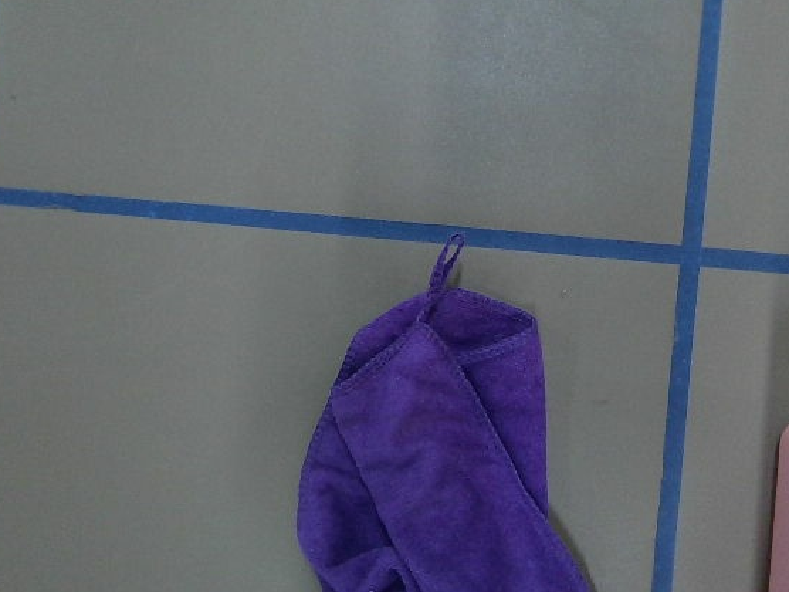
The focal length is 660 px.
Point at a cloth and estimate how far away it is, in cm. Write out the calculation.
Location: (430, 543)
Opposite edges: (300, 487), (545, 432)
Size in the image = sqrt((545 - 300)^2 + (487 - 432)^2) = 251 px
Real size: about 12.9 cm
Distance from the camera = focal length * real size / size in the image = 660 * 12.9 / 251 = 33.9 cm
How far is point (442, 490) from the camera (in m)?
0.32
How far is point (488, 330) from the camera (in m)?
0.34
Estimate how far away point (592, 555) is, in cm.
33.5
